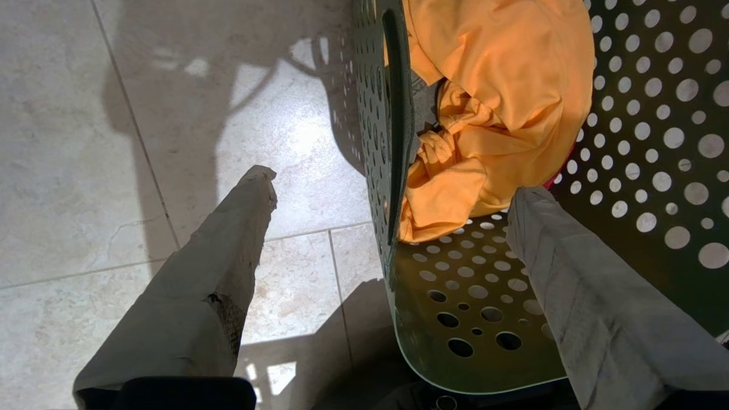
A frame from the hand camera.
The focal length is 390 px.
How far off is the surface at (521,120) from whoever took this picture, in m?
0.370 meters
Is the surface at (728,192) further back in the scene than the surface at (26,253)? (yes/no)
no
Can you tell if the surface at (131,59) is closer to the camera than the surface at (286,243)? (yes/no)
yes
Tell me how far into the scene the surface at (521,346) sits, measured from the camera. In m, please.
0.300 meters
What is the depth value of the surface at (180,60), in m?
0.469 meters
